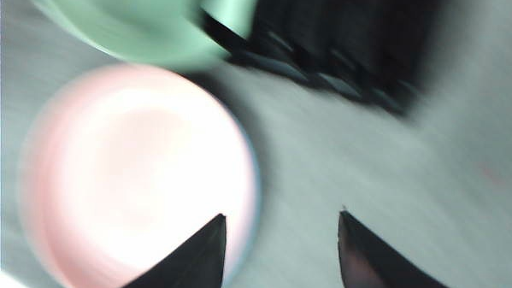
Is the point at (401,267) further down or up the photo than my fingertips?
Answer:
down
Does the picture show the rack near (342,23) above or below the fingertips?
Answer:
above
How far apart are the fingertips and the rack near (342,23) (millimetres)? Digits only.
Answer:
232
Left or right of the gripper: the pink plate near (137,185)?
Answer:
left
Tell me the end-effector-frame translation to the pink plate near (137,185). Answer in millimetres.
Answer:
left by 132, down by 102 and forward by 210
